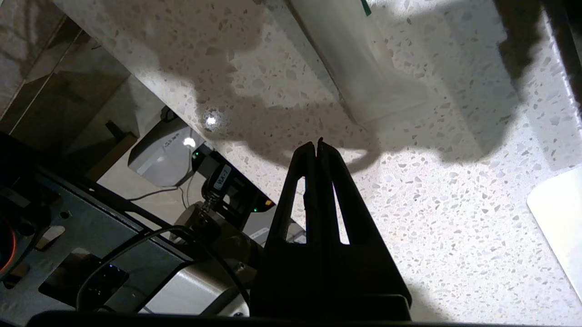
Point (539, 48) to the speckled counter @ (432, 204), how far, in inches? It comes to 3.9 in.
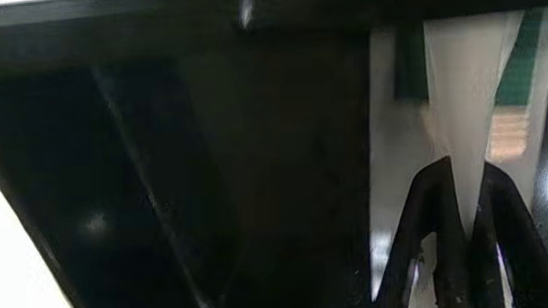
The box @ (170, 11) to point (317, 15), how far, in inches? It comes to 0.8 in.
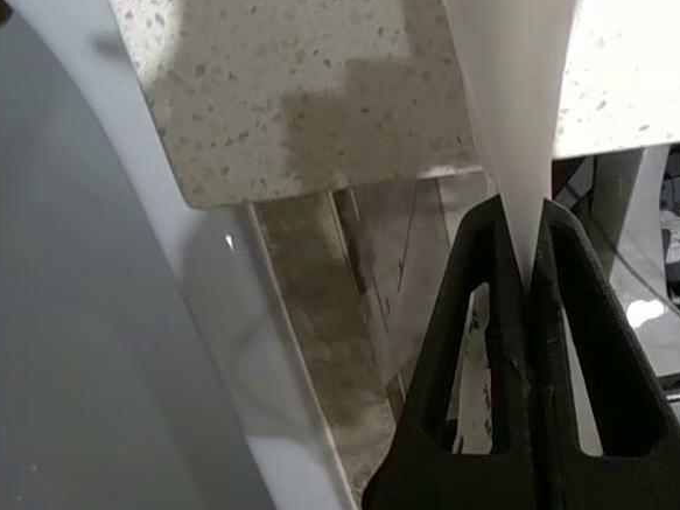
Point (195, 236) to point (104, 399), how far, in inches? It comes to 28.4 in.
